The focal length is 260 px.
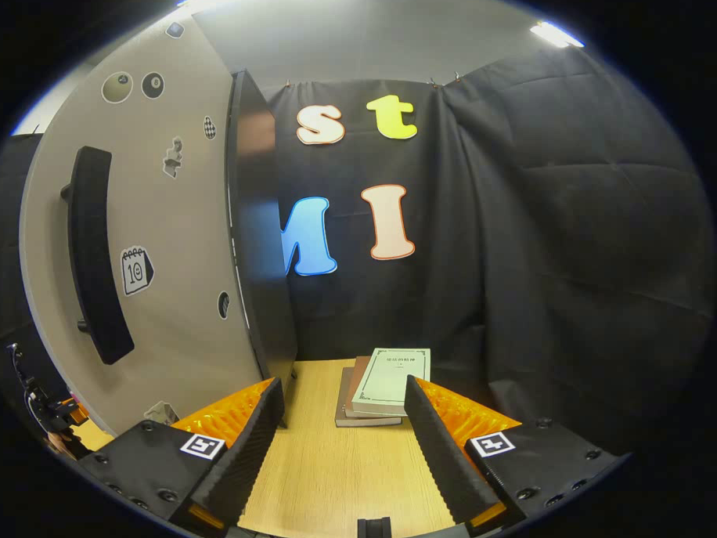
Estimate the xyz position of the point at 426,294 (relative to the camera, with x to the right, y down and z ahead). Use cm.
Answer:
(23.6, 9.9, 82.7)

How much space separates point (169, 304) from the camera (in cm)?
19.3

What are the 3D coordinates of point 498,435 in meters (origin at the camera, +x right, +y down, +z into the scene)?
(0.054, 0.069, 0.062)

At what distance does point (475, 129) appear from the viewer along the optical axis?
27.70 inches

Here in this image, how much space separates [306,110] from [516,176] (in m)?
0.805

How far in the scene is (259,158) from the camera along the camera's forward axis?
475mm

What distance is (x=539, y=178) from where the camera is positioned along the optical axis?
0.538 meters

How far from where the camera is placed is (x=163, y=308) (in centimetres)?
18.3

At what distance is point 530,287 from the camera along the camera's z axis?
0.623 meters

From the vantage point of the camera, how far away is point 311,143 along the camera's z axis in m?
0.797

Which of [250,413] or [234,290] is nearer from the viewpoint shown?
[250,413]

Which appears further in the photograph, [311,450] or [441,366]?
[441,366]

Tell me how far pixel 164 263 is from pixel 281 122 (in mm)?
876

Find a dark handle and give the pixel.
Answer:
(95, 257)

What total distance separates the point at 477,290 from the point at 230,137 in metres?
0.833

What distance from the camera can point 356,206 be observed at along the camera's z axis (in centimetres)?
81.2

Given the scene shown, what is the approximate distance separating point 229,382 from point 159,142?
353mm

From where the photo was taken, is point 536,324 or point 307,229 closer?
point 536,324
